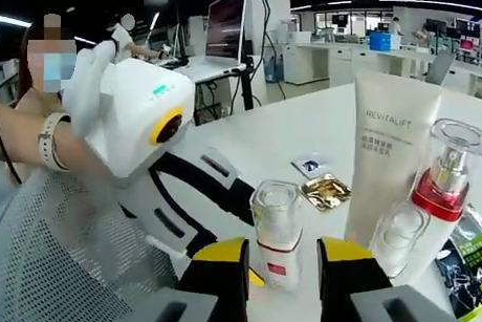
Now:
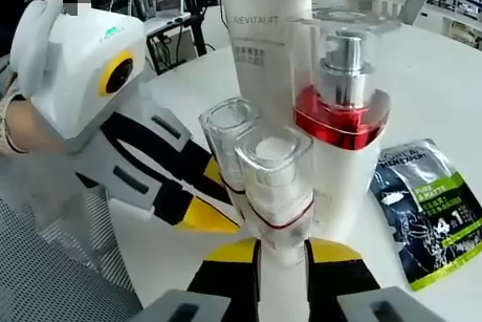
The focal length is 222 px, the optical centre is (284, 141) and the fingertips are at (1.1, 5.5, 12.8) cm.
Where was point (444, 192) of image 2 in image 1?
[481, 247]
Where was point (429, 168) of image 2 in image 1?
[469, 228]
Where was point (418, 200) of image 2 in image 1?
[462, 255]
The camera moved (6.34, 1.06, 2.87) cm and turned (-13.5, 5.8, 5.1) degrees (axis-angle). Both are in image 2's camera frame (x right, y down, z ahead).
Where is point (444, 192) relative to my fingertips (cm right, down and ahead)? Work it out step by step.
In image 1: (481, 247)
Lens distortion: too large to triangulate
Estimated depth ≈ 18.1 cm
Right of the camera ≈ 16.6 cm
Down from the camera ≈ 5.3 cm
From the fingertips = (right, down, depth) - fingertips = (16.6, 5.3, 18.1) - (1.1, 5.5, 12.8) = (15.5, -0.2, 5.3) cm
Between the fingers? no
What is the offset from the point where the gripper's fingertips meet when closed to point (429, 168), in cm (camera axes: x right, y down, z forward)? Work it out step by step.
In image 1: (469, 228)
Lens distortion: too large to triangulate
Estimated depth ≈ 20.8 cm
Right of the camera ≈ 16.1 cm
Down from the camera ≈ 3.0 cm
From the fingertips = (right, down, depth) - fingertips = (16.1, 3.0, 20.8) - (1.1, 5.5, 12.8) = (15.0, -2.5, 8.0) cm
Between the fingers? no
